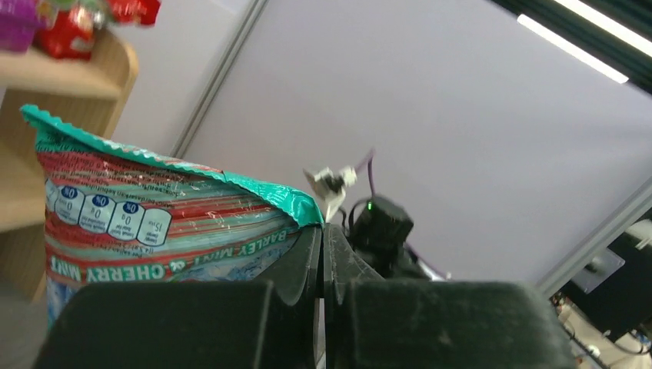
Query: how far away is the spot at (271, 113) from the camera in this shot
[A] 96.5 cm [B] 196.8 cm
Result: A
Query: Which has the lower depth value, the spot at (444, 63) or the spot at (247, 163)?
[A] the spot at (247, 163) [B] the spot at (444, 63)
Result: B
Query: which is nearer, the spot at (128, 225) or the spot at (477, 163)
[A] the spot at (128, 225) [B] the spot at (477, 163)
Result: A
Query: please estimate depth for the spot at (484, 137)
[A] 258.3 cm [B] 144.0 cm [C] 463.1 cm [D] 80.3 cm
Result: D
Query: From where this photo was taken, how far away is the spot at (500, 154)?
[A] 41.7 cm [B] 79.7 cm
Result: B
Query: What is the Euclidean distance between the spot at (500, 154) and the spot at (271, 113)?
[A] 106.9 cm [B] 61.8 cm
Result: B
